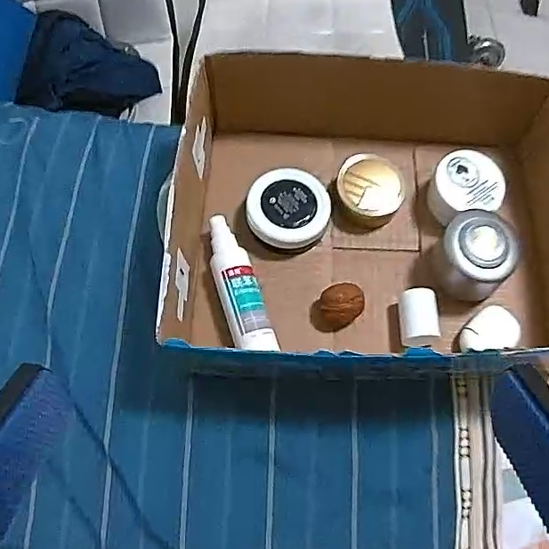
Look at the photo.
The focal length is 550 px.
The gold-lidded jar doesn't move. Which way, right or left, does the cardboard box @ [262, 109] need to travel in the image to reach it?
right
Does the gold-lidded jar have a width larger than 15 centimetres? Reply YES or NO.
NO
